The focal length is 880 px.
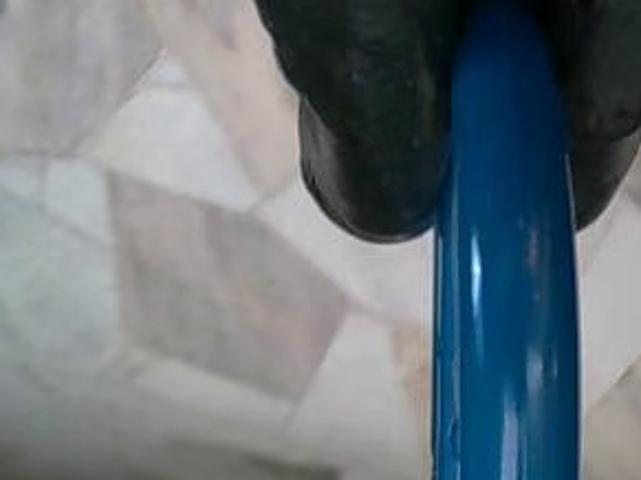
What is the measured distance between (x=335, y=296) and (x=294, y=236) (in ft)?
0.297

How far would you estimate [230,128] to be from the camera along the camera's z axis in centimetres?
91.3

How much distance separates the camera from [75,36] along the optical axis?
0.897 metres

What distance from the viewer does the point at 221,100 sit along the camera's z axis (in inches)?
35.29

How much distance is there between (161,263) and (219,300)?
7.8 cm

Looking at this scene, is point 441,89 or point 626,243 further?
point 626,243

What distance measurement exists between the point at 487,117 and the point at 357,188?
0.82 inches

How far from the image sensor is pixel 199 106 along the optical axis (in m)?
0.906

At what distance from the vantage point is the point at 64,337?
1.160m

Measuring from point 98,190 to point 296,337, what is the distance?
0.279 metres

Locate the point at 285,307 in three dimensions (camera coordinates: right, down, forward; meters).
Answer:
(-0.039, 0.078, 1.042)

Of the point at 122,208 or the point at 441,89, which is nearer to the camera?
the point at 441,89

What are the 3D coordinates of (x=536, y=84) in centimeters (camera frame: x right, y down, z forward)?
(1.5, -1.1, 6.0)

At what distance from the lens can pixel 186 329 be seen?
3.612 feet

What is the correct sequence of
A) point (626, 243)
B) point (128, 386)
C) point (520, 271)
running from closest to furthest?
point (520, 271) < point (626, 243) < point (128, 386)

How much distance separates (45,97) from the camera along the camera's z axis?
94.6 centimetres

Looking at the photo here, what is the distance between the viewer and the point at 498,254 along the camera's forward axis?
5.9 cm

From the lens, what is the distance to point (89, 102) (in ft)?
3.064

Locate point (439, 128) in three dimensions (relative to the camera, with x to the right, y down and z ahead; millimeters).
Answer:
(9, -9, 69)

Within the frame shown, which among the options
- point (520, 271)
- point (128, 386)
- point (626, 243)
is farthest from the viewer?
point (128, 386)

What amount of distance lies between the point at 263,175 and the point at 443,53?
87.6cm

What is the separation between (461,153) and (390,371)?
3.363 ft

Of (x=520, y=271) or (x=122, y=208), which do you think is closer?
(x=520, y=271)
